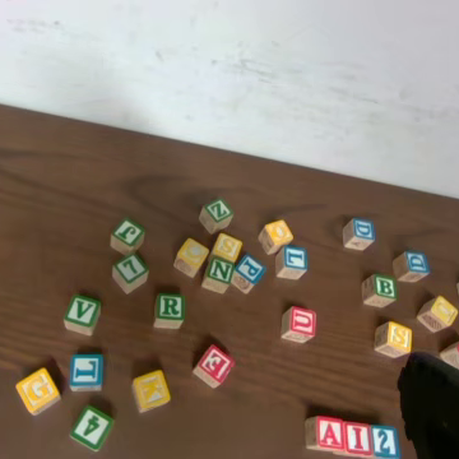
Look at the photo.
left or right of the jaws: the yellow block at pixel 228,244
right
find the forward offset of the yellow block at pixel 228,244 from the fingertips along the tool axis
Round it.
38 centimetres
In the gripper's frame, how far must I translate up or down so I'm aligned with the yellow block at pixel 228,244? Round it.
17 centimetres down
